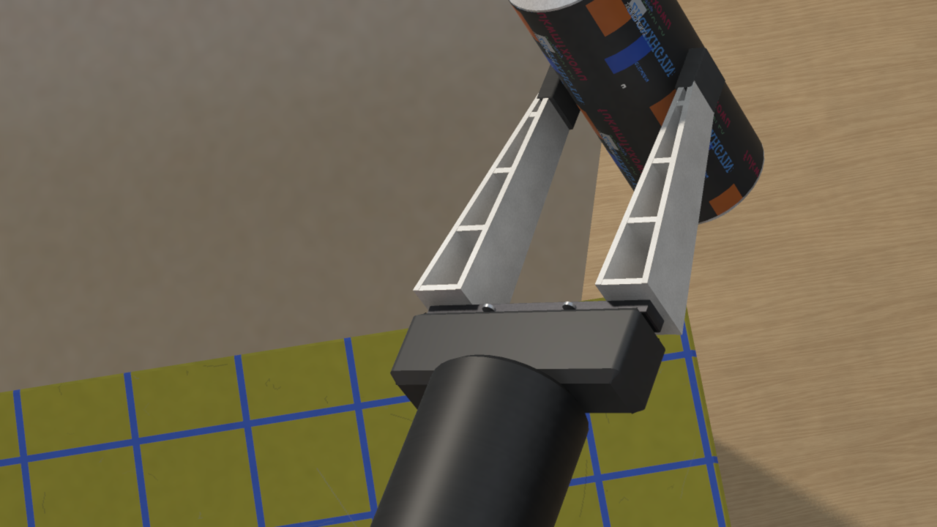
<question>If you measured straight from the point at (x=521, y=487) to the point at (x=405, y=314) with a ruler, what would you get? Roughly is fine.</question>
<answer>around 103 cm</answer>
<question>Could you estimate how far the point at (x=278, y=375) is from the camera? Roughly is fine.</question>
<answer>around 127 cm</answer>
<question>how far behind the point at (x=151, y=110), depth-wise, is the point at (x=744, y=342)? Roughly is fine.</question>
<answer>around 65 cm</answer>
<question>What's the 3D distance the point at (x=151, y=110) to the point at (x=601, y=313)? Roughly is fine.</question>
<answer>around 62 cm</answer>
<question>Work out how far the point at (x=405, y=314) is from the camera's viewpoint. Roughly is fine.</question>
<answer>around 190 cm</answer>
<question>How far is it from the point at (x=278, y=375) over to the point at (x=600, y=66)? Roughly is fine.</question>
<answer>around 36 cm</answer>
